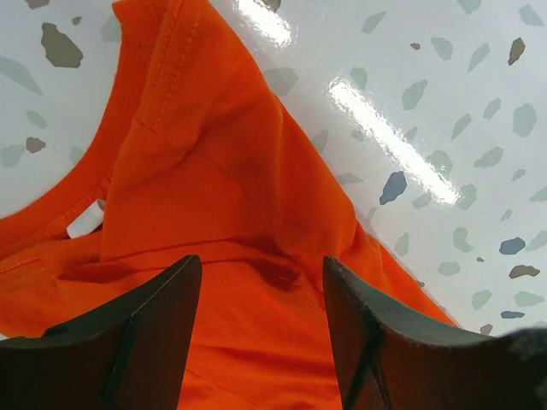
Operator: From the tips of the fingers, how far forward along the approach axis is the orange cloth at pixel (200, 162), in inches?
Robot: ~2.1 inches
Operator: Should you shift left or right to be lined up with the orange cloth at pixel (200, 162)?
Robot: left
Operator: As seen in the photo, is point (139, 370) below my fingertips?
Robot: yes
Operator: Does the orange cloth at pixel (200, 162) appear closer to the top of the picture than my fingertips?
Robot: yes
